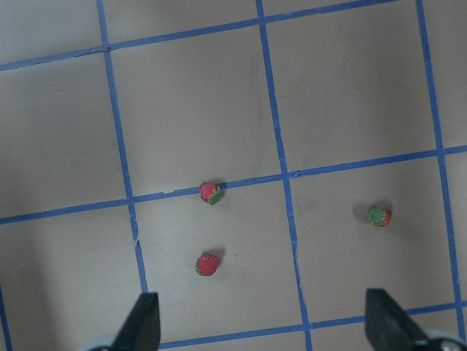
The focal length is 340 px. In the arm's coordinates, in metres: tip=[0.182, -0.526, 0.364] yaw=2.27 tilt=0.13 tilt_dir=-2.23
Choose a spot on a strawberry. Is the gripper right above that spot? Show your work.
Strawberry: at (209, 190)
Where the gripper would land: (251, 217)
Error right in the picture ≈ -0.061 m
Error up in the picture ≈ 0.044 m
Picture right, in the arm's axes = (cos(yaw), sin(yaw)) = (cos(2.27), sin(2.27)) = (-0.644, 0.765)
Picture up, in the arm's axes = (-sin(yaw), cos(yaw)) = (-0.765, -0.644)
Move = error right * picture right + error up * picture up = -0.061 * (-0.644, 0.765) + 0.044 * (-0.765, -0.644) = (0.006, -0.075) m
Goal = tip + move = (0.182, -0.526) + (0.006, -0.075) = (0.188, -0.601) m
Length of the move = sqrt(0.006^2 + (-0.075)^2) = 0.075 m
Lined up (within 0.02 m)? 0.075 >= 0.02, so no
